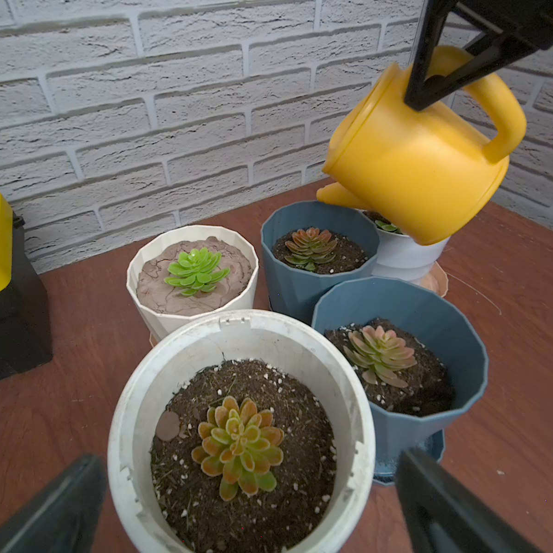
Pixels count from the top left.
the small white pot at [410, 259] lateral offset from jaws - right 19.2 centimeters
the succulent offset from the fingertips along pointing direction - 8.1 centimeters
gripper-frame vertical shift to the yellow can - up 5.8 centimeters
